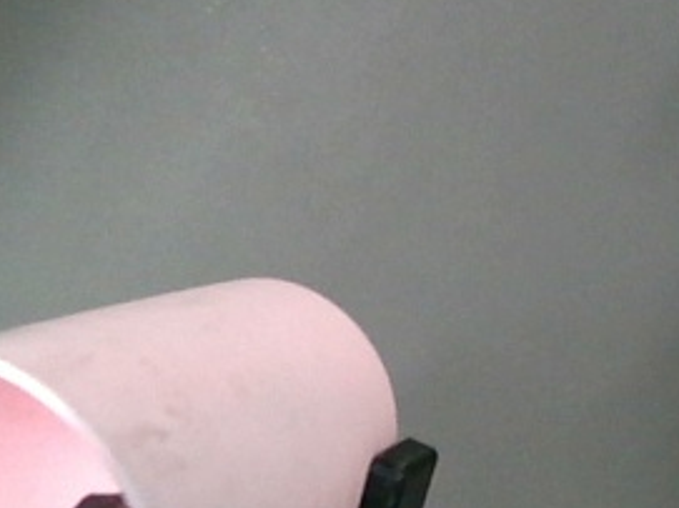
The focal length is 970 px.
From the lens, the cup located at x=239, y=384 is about 189 millimetres away.
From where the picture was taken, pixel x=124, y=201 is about 620 millimetres away.
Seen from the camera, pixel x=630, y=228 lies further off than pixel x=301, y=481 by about 336 millimetres.
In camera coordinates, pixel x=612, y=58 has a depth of 495 millimetres.
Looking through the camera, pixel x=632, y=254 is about 533 millimetres away.
